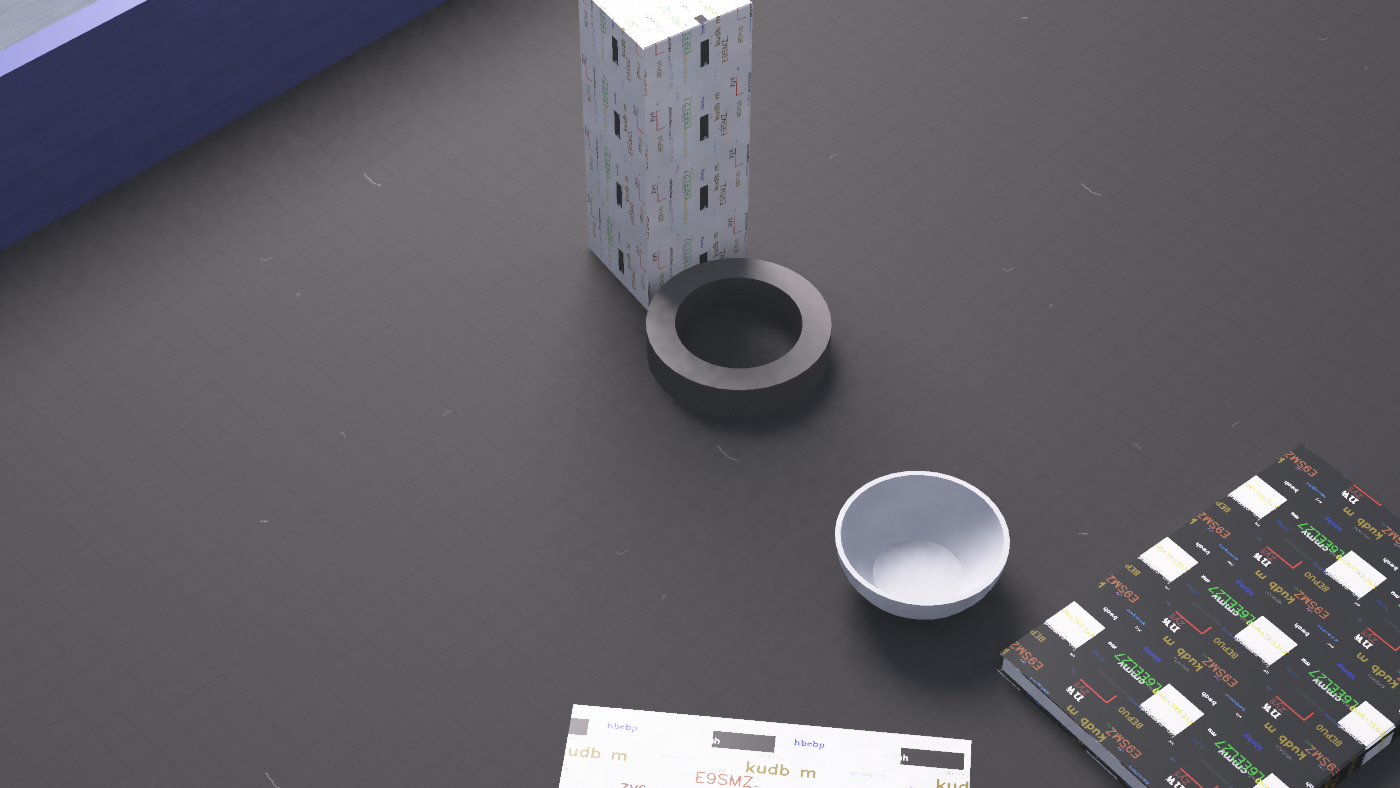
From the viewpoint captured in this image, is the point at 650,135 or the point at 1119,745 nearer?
the point at 1119,745

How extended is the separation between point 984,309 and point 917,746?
12.90 inches

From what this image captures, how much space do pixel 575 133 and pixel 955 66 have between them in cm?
26.3

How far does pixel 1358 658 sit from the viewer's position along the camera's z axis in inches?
51.55

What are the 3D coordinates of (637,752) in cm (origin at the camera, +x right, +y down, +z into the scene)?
(-3.3, 18.7, 128.6)

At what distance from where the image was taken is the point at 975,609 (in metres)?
1.35

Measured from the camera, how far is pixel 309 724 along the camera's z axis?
1298 mm

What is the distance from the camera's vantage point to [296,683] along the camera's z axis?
131.6 cm

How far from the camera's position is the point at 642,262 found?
4.861 feet

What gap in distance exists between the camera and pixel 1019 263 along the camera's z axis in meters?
1.54

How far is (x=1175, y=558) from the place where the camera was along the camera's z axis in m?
1.36

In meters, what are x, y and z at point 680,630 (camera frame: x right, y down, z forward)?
(-0.011, 0.128, 1.340)

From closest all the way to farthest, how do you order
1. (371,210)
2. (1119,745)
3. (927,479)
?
1. (1119,745)
2. (927,479)
3. (371,210)

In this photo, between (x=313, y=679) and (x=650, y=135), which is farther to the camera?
(x=650, y=135)

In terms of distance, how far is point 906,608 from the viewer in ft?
4.30

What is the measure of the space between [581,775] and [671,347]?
0.29 m

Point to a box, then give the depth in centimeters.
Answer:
(665, 134), 141.1 centimeters

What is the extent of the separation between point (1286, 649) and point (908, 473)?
0.22 metres
